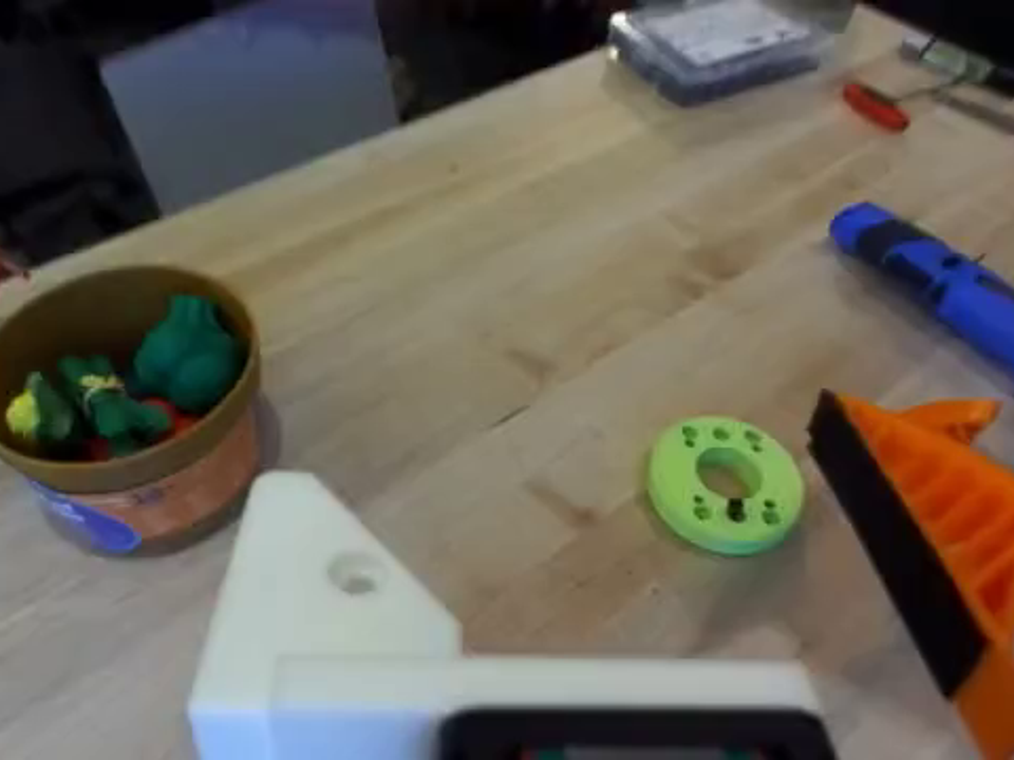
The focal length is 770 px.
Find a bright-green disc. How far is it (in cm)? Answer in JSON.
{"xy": [738, 526], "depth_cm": 42.7}
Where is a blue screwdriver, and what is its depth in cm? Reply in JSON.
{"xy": [1004, 324], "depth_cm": 52.1}
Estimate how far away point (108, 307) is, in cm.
43.9
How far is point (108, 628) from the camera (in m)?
0.398
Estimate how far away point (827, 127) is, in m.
0.738
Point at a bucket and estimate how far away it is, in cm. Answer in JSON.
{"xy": [140, 503], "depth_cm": 37.5}
